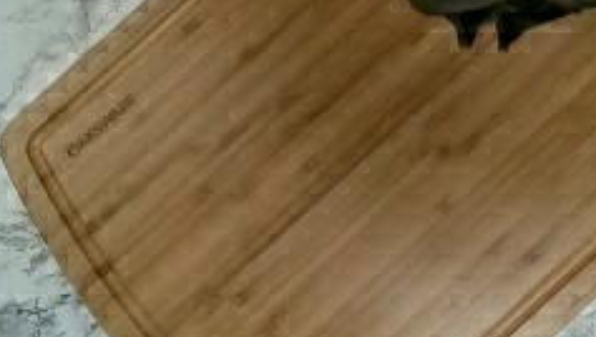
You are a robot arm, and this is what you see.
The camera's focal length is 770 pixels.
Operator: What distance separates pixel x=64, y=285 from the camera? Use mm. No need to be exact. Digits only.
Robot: 447
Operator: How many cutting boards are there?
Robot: There is one cutting board.
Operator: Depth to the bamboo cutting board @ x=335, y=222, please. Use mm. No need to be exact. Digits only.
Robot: 423
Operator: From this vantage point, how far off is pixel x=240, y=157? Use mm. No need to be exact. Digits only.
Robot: 435
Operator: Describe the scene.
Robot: A wooden board with a groove near its edge and a brand name in one corner lies on a pale, marble-patterned surface. Part of a dark object shows at the top edge of the photo. Nothing is resting on the visible middle of the board.
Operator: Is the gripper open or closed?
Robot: It's not clear, because only part of a dark shape that may be the gripper shows at the top edge.
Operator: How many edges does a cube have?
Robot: A cube has twelve edges.
